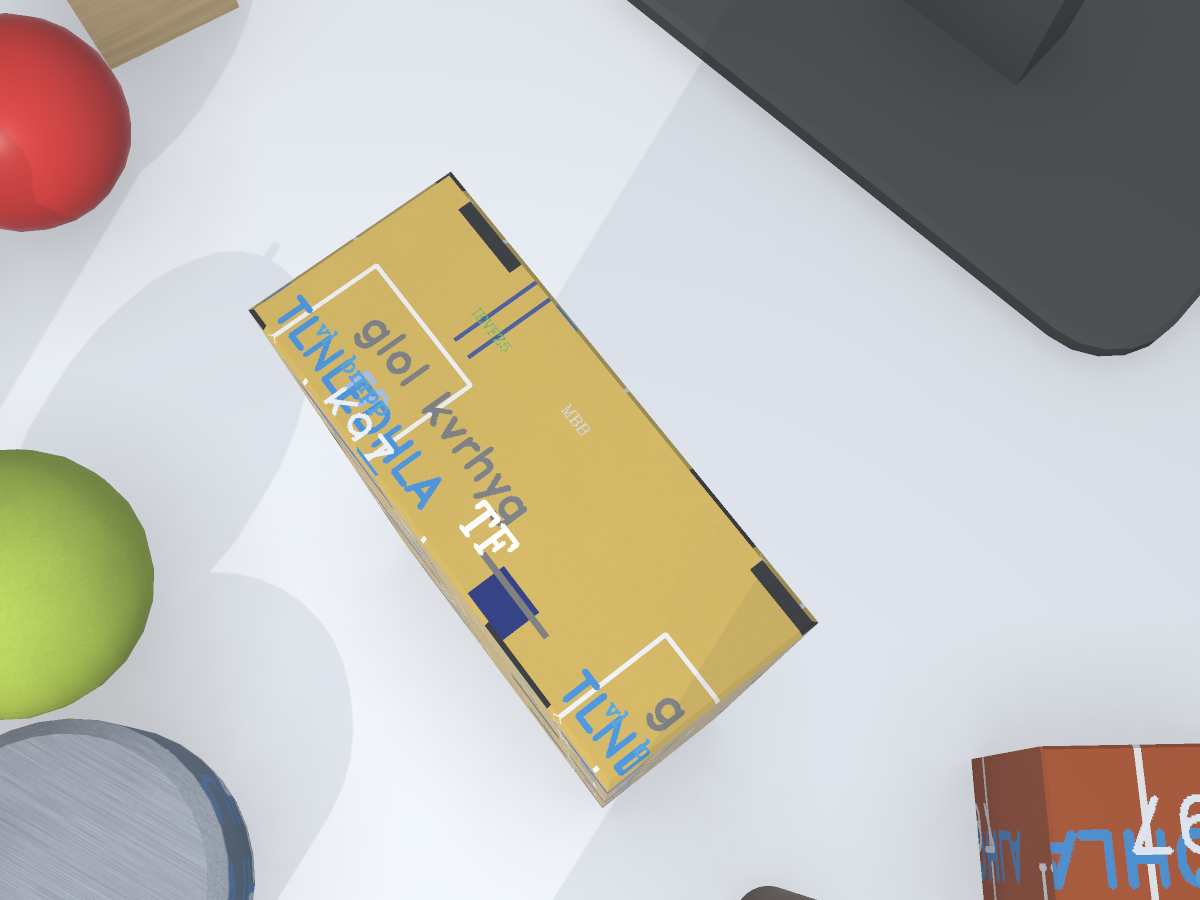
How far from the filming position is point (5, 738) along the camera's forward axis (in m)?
0.343

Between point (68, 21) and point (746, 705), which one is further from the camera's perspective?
point (68, 21)

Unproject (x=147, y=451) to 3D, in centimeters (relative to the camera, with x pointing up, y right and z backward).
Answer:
(0.0, -13.2, -39.7)

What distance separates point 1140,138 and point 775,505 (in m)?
0.160

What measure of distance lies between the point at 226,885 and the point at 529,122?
0.239 m

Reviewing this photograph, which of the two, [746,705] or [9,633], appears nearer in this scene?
[9,633]

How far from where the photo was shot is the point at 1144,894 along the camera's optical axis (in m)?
0.306

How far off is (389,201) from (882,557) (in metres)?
0.183

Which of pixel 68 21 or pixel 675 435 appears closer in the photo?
pixel 675 435

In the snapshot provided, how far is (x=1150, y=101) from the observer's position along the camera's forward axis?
1.371 ft

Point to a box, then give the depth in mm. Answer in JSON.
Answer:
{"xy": [532, 486], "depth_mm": 206}

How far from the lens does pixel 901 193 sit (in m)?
0.409

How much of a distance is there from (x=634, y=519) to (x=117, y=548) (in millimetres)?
188

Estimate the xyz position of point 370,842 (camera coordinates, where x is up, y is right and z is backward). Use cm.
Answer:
(-10.6, -6.2, -36.8)

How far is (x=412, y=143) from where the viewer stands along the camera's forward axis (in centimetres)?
42.4

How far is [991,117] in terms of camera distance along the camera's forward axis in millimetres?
416

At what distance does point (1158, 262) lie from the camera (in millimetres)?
403

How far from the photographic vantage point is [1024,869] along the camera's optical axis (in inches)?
12.94
